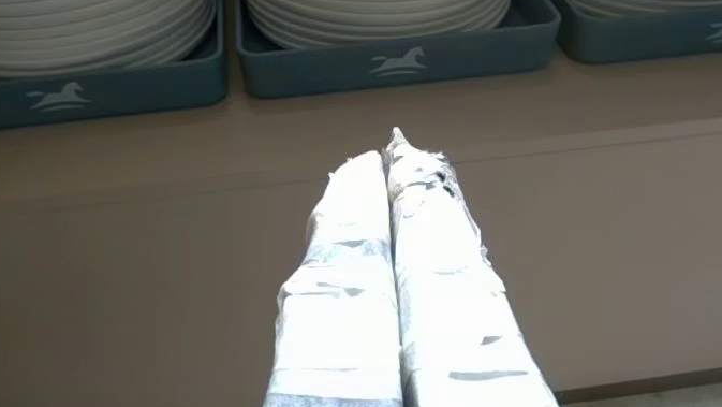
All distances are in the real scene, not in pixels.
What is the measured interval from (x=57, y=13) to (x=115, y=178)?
0.418 ft

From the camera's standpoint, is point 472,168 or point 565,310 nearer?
point 472,168

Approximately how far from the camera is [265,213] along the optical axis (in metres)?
0.519

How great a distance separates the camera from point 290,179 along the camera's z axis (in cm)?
50.3

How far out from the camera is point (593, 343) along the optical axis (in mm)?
711

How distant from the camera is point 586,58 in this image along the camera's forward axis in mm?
577

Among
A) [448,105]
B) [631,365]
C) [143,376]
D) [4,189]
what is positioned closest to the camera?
[4,189]

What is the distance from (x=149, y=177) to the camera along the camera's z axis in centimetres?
49.5

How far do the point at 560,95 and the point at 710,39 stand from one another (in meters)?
0.144

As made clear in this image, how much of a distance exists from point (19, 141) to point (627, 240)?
0.508 metres

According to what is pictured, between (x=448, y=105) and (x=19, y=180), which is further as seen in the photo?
(x=448, y=105)

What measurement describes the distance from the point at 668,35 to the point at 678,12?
19 mm

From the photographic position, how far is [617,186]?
0.564 meters

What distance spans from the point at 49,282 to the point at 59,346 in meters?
0.082

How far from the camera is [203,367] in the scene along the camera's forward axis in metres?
0.633

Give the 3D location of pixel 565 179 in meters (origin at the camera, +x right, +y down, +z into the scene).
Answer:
(0.160, -0.018, 0.548)

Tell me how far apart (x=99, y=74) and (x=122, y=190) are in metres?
0.098

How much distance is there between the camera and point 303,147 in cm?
51.5

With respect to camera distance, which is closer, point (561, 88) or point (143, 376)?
point (561, 88)

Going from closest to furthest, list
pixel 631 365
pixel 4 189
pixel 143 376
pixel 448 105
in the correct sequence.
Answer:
pixel 4 189 < pixel 448 105 < pixel 143 376 < pixel 631 365

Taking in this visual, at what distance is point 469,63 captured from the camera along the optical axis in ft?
1.841

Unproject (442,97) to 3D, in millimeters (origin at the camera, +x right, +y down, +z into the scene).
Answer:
(64, -84, 553)

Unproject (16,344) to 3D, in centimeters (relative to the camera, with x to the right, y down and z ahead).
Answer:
(-29.3, 12.0, 57.5)
